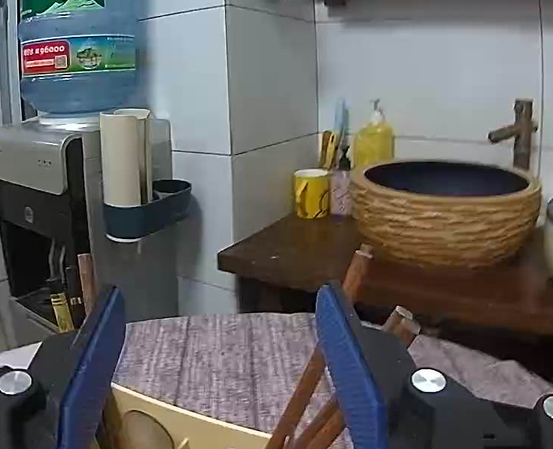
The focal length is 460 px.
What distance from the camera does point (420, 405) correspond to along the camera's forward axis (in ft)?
0.268

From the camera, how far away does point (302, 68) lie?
110.0cm

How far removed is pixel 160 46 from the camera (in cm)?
91.1

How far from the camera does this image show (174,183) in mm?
942

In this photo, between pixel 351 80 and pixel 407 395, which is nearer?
pixel 407 395

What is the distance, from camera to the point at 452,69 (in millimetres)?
1004

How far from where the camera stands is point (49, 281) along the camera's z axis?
0.891 m

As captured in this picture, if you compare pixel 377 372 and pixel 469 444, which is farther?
pixel 377 372

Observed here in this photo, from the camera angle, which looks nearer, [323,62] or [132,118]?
[132,118]

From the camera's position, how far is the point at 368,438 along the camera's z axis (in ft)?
0.271

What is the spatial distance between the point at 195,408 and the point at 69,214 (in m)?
0.473

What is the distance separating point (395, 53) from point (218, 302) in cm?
72.8

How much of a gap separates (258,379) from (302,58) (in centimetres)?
83.2

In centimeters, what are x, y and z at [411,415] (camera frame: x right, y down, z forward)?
(2.7, 3.7, 8.2)

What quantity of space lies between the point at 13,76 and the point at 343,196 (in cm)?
84.9

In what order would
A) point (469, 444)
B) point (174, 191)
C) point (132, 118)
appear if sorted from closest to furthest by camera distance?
1. point (469, 444)
2. point (132, 118)
3. point (174, 191)

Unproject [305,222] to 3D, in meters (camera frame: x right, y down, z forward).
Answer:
(0.068, -0.005, 1.072)

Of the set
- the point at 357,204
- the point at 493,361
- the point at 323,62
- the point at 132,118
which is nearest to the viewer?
the point at 493,361

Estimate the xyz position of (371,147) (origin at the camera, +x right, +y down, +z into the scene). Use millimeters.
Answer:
(229, -180, 1086)

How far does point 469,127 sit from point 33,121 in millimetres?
1003

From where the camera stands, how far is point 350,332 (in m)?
0.106

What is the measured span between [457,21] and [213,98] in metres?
0.610

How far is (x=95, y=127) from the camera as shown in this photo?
2.571 ft
